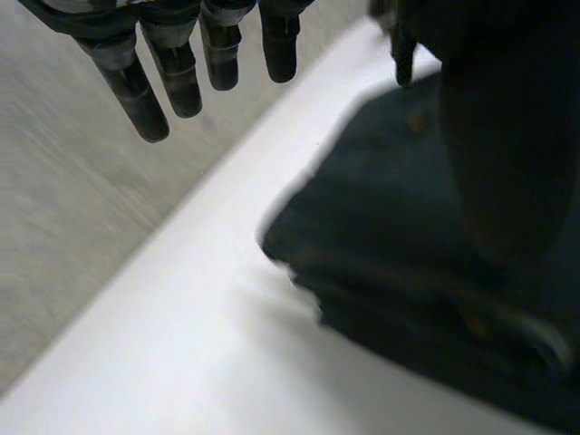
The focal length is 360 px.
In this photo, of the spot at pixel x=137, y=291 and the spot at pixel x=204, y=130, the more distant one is the spot at pixel x=204, y=130.
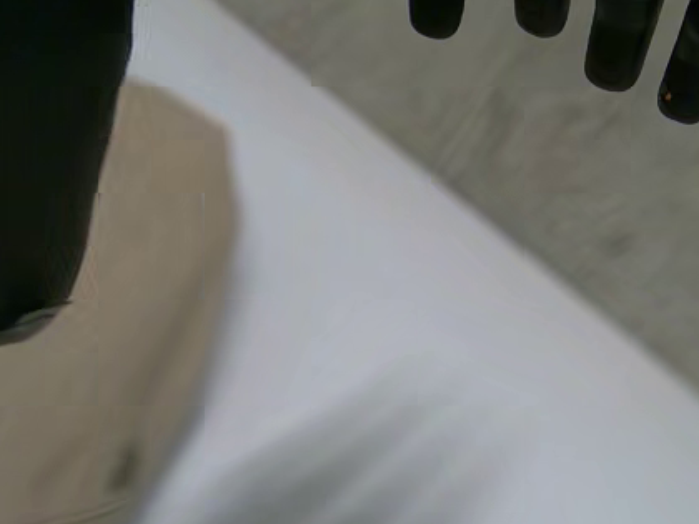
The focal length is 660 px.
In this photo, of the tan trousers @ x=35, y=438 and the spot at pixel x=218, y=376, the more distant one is the spot at pixel x=218, y=376.
